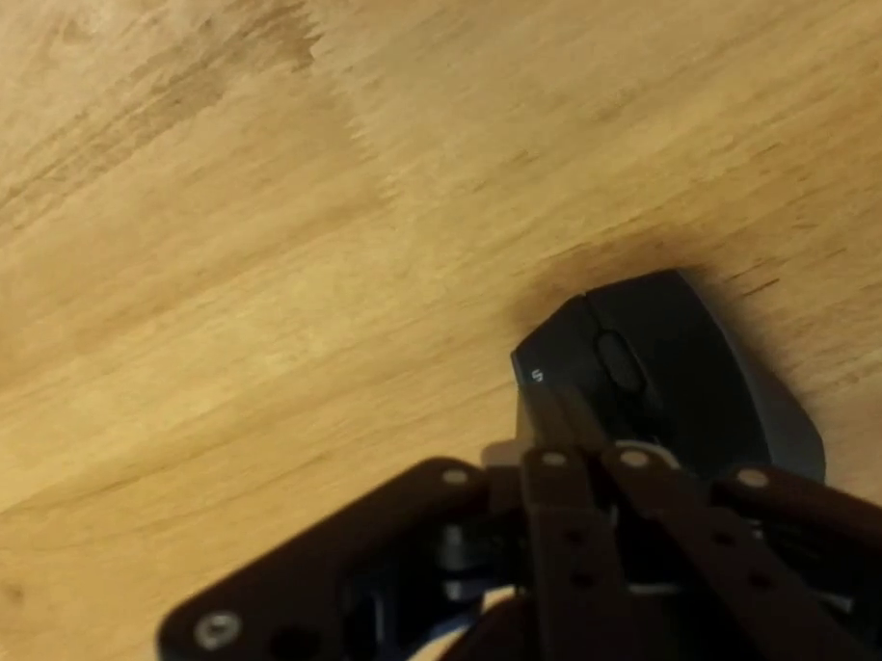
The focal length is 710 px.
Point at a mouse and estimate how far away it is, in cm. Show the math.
Position in the image: (636, 372)
Edge pixels: (513, 369), (775, 376)
Apparent size = √((775 − 513)² + (376 − 369)²) = 262 px
Physical size ≈ 7.3 cm
Depth = focal length × physical size ÷ apparent size = 710 × 7.3 ÷ 262 = 19.8 cm
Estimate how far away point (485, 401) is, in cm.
22.7
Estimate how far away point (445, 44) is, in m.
0.196
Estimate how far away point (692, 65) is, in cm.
18.8
